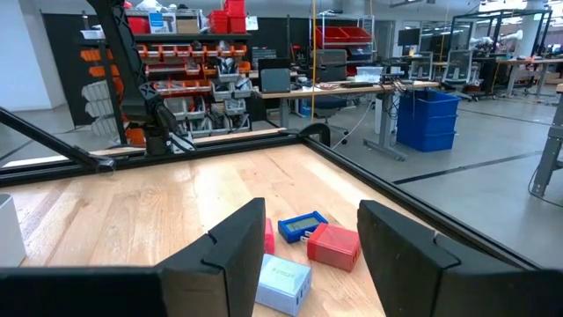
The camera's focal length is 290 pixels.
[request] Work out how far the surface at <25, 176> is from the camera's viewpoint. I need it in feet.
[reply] 1.9
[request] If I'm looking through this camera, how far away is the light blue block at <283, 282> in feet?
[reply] 0.9
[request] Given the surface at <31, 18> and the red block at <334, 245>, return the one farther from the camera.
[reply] surface at <31, 18>
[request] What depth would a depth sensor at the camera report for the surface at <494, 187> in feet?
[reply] 7.1
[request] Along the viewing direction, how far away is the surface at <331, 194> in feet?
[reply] 1.6
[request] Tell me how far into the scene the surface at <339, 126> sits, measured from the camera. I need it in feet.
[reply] 12.6
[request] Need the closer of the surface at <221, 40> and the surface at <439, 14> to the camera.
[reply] surface at <221, 40>
